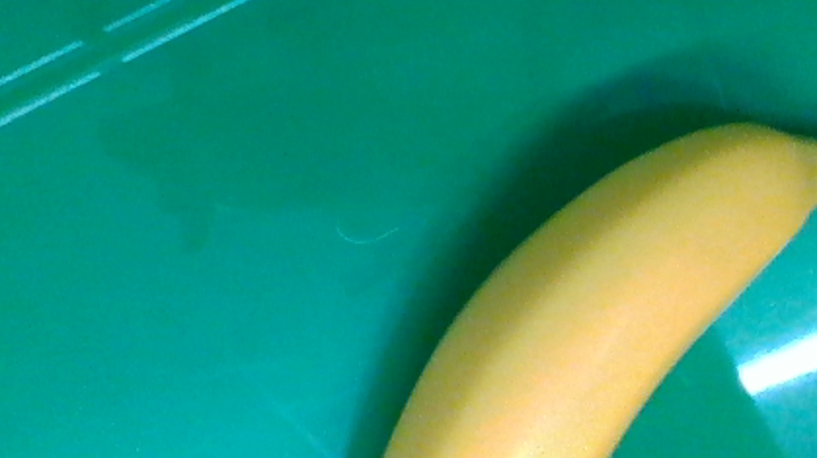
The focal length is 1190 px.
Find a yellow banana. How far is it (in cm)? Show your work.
Position in the image: (535, 382)
Edge pixels: (527, 240), (663, 375)
Apparent size = √((663 − 527)² + (375 − 240)²) = 192 px
Actual size ≈ 3.3 cm
Depth = focal length × actual size ÷ apparent size = 1190 × 3.3 ÷ 192 = 20.5 cm
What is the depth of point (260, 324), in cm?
23.5
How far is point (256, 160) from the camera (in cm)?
23.2
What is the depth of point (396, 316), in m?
0.236
